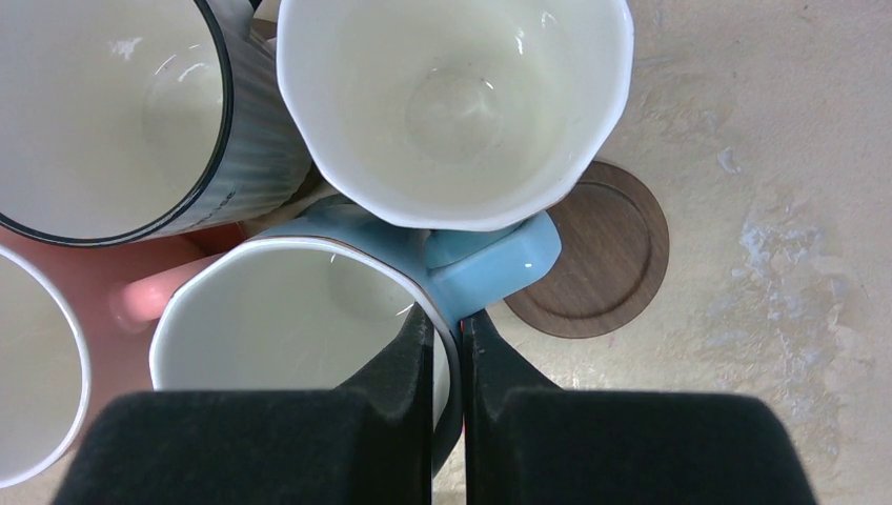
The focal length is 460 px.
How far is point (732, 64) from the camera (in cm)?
22.0
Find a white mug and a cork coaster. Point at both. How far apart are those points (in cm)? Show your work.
White mug: pixel (457, 97), depth ≈ 20.9 cm
Cork coaster: pixel (599, 286), depth ≈ 23.2 cm
Offset across the image ≈ 11.4 cm
Depth offset = 23.2 - 20.9 = 2.3 cm
Total distance = sqrt(offset across the image^2 + depth offset^2) = sqrt(11.4^2 + 2.3^2) = 11.6 cm
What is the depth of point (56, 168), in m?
0.144
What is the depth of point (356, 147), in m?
0.122
